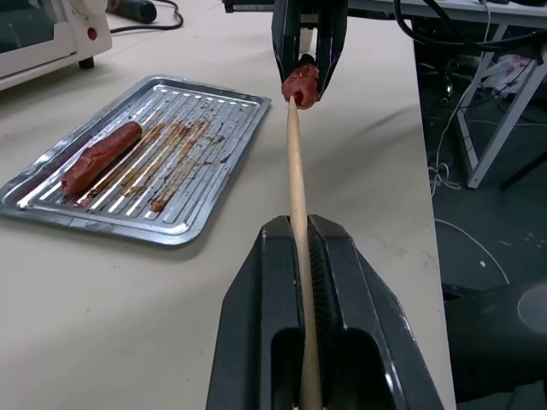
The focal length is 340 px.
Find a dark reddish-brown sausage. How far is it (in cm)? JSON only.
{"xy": [97, 157], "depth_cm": 24.5}
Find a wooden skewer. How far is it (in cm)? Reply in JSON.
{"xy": [310, 382], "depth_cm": 6.6}
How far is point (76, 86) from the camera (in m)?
0.368
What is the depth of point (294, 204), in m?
0.102
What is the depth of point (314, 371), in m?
0.067
